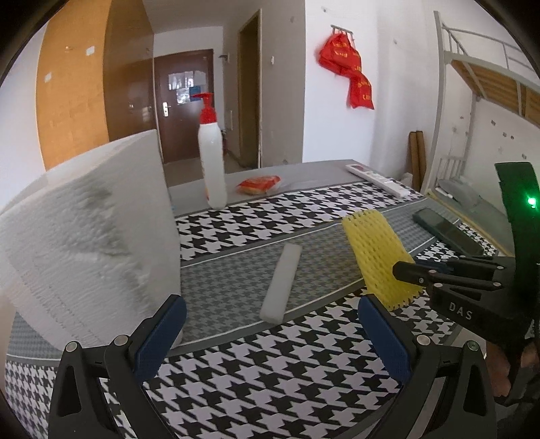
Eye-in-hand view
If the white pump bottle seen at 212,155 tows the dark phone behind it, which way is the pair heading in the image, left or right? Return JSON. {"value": "left"}
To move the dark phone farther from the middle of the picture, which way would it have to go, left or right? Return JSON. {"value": "right"}
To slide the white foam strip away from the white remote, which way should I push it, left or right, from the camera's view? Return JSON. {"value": "left"}
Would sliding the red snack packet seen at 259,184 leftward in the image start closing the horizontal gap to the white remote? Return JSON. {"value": "no"}
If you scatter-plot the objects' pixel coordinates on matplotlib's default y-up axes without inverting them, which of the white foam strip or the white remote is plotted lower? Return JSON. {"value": "the white remote"}
